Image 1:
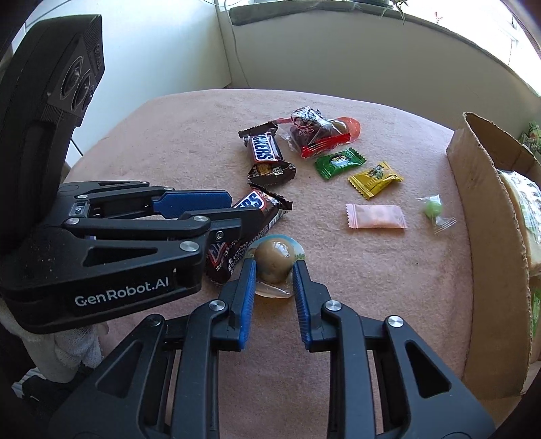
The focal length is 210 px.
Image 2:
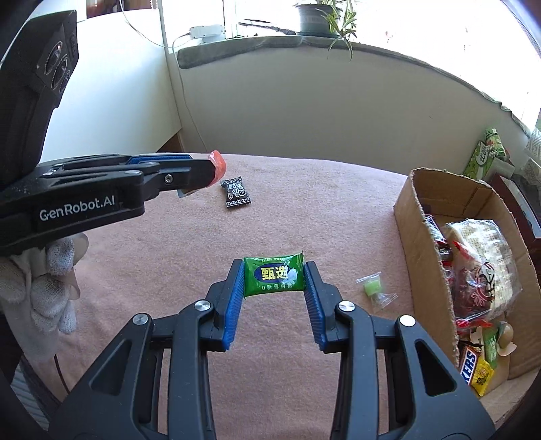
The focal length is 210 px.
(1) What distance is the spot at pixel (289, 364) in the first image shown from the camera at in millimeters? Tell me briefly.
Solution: Around 93 mm.
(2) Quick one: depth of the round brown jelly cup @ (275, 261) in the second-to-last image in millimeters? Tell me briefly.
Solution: About 114 mm.
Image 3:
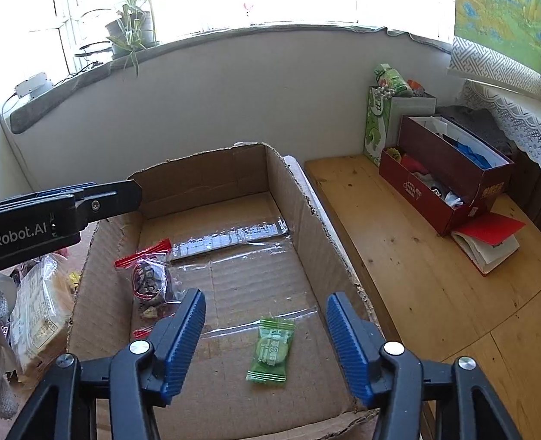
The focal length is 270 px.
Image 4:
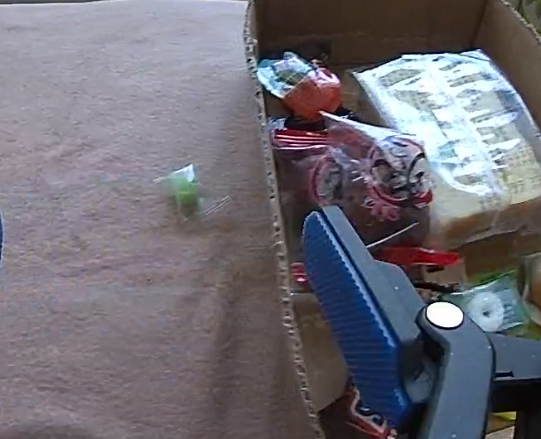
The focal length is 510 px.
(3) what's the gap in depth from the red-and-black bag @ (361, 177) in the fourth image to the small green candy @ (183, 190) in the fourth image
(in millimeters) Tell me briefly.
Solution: 44 mm behind.
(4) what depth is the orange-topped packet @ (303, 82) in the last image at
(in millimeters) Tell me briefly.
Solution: I'd say 250 mm.
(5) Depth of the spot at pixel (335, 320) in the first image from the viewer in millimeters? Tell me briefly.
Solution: Maybe 69 mm.
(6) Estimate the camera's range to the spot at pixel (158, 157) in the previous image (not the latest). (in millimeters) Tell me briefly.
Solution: 710 mm or so.
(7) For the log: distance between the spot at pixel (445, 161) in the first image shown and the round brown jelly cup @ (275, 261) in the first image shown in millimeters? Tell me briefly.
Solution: Best guess: 219 mm.
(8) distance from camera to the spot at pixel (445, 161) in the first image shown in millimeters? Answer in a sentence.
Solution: The spot at pixel (445, 161) in the first image shown sits about 169 mm away.
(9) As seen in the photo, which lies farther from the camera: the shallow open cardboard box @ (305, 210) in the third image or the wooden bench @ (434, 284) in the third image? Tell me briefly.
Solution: Farther: the wooden bench
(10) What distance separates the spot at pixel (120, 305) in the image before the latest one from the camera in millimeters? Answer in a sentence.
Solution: The camera is 184 mm from the spot at pixel (120, 305) in the image before the latest one.
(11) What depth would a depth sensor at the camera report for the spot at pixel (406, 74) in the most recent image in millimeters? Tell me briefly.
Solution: Maybe 263 mm.
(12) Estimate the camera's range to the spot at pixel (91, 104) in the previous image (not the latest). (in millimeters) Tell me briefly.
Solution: 555 mm, roughly.
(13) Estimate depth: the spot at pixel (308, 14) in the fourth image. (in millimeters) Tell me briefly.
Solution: Somewhere near 294 mm.
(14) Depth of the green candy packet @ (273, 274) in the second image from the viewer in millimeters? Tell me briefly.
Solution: That's 110 mm.
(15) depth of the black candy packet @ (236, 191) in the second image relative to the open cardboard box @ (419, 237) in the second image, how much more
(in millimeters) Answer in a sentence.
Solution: The black candy packet @ (236, 191) in the second image sits 100 mm further back.
